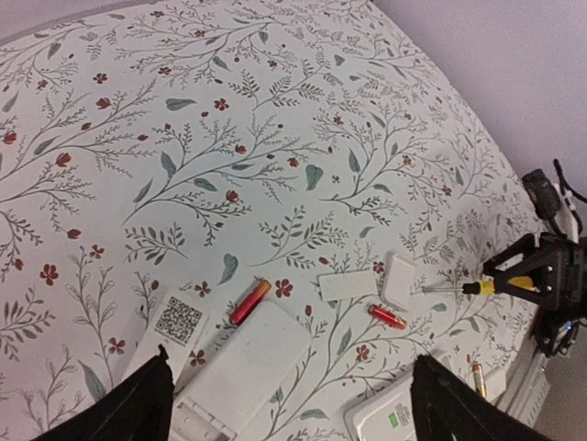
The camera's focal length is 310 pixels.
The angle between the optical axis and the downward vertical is 31 degrees.
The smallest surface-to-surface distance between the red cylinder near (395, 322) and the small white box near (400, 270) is 10 mm.
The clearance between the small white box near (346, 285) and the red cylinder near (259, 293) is 49 mm.
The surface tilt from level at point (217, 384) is 2 degrees.
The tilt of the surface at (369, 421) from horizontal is 5 degrees.
